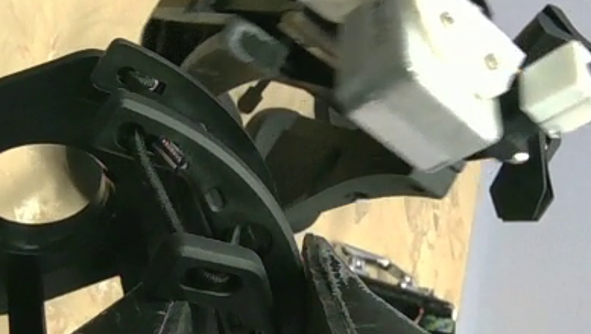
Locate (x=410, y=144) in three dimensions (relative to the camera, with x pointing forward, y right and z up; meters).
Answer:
(0.186, 0.032, 0.006)

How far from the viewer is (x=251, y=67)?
0.211m

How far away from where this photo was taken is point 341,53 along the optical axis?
19.1cm

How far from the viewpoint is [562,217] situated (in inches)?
33.83

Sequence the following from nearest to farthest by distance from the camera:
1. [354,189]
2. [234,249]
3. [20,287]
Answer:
[234,249] < [20,287] < [354,189]

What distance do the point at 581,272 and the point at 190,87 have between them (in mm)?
779

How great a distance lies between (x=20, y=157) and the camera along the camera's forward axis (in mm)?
383

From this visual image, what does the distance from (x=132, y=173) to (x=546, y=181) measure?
0.340 meters

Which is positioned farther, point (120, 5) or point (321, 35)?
point (120, 5)

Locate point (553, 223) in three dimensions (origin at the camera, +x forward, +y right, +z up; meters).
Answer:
(0.862, 0.330, -0.073)

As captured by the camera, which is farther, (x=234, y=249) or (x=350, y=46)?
(x=350, y=46)

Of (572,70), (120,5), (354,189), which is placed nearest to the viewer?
(572,70)

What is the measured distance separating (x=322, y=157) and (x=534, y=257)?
2.080ft

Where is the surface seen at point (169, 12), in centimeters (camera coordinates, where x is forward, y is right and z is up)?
(26.4, -5.1, 6.2)

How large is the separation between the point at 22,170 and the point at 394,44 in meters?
0.285

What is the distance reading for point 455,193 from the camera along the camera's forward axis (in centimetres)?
85.8

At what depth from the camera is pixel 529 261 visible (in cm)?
84.7

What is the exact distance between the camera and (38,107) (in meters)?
0.130

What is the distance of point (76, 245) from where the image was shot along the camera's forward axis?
154 millimetres

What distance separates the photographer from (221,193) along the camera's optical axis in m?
0.120

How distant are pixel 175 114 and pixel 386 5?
8.2cm

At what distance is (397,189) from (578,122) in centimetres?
9.1

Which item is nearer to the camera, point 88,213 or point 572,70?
point 88,213
